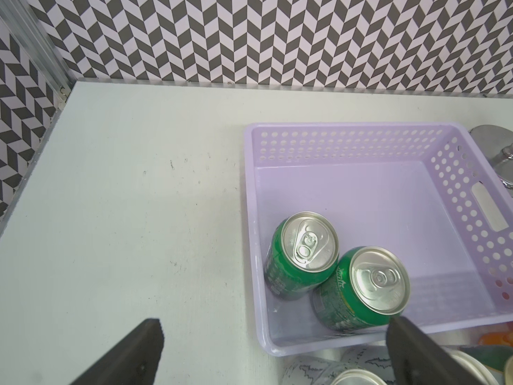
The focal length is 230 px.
[INFO] end effector tip to the pale-lilac basket seen at <343, 128> distance (cm): 30.5
